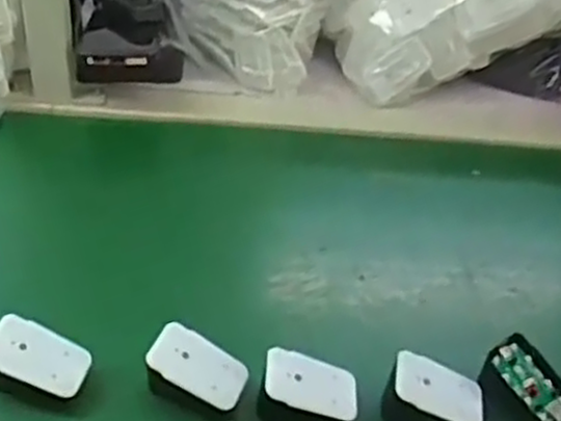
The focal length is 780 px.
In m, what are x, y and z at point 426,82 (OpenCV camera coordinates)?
(0.156, -0.136, 0.858)

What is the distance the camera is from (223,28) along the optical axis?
826 mm

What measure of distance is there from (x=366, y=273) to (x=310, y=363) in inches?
6.10

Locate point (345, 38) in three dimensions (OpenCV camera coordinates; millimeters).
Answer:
(69, -184, 861)

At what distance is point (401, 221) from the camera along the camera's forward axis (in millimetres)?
809

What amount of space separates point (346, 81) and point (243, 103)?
0.399ft

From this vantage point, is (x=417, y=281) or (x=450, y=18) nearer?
(x=417, y=281)

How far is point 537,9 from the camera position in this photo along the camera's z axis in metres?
0.824

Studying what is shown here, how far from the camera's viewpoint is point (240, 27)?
0.816 metres

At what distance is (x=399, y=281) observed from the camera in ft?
2.210

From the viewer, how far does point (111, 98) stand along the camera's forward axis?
805 millimetres

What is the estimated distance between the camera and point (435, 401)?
0.536m

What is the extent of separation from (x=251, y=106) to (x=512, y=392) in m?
0.418

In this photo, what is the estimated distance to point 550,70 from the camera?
87.3 cm

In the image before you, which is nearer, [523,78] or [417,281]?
[417,281]

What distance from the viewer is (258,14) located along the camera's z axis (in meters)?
0.798

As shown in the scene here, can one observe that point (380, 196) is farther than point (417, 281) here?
Yes

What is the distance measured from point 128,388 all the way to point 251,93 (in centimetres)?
40.0

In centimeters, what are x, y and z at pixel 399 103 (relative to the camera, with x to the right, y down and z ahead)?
(12.5, -11.2, 83.8)

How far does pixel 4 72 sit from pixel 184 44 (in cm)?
19.1

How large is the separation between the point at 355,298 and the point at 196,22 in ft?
1.186
